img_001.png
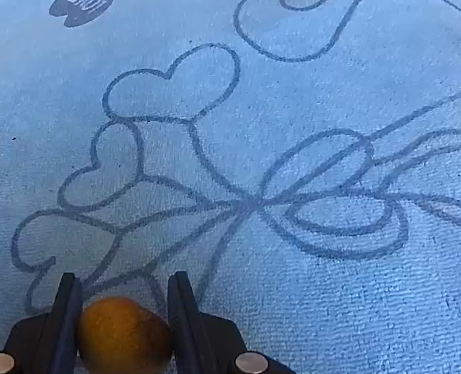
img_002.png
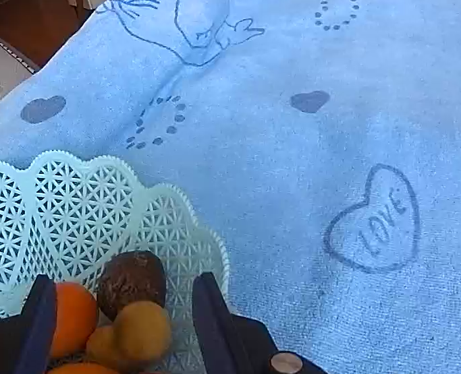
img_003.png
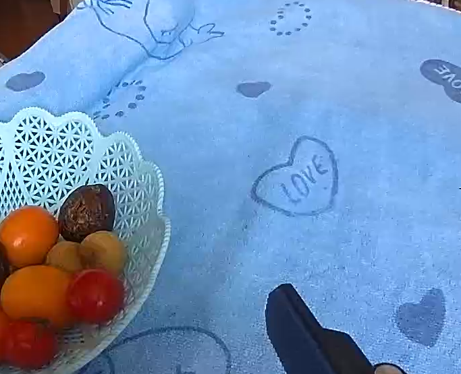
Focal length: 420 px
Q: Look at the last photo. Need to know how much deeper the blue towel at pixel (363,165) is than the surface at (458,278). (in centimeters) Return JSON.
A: {"result_cm": 7.4}
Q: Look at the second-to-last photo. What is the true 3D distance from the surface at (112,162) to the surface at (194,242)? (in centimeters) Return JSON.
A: {"result_cm": 6.8}
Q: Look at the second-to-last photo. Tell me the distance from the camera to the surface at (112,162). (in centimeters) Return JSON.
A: {"result_cm": 22.2}
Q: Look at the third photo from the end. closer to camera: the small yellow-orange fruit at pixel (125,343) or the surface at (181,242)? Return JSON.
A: {"result": "small yellow-orange fruit at pixel (125,343)"}
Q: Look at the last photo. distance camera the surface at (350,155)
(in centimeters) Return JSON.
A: {"result_cm": 30.7}
